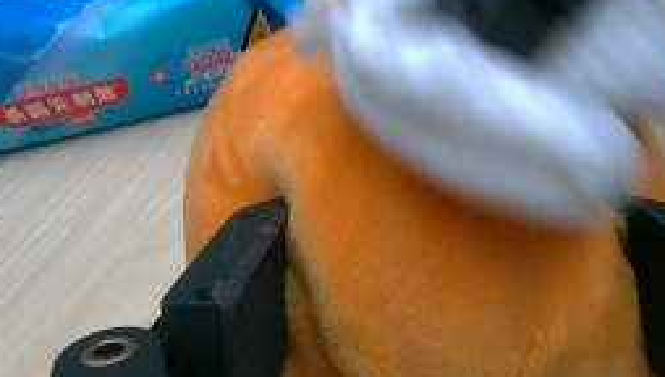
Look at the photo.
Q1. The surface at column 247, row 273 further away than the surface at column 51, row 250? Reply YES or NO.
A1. NO

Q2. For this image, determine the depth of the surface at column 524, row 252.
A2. around 0.075 m

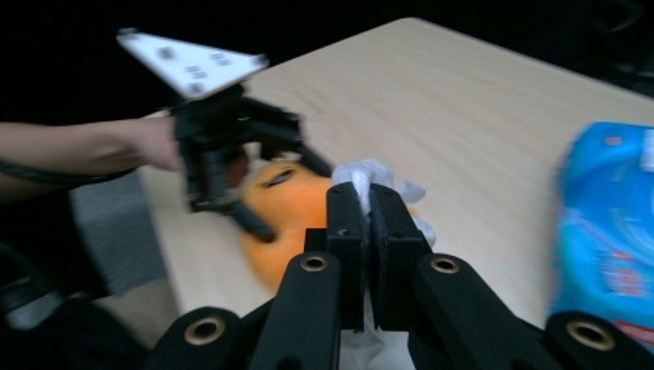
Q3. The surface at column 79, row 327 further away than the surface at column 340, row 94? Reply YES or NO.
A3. NO

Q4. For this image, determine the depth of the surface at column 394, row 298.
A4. around 0.077 m

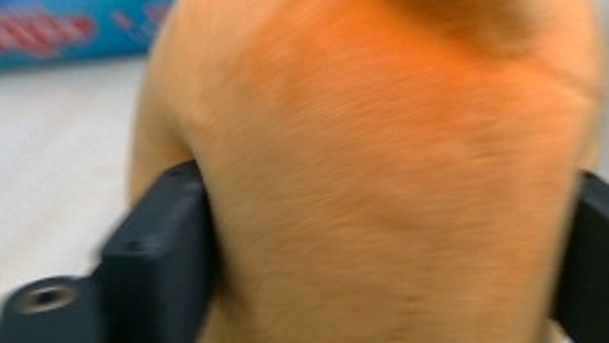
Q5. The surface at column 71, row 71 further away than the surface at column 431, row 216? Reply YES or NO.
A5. YES

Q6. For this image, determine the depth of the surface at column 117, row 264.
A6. around 0.067 m

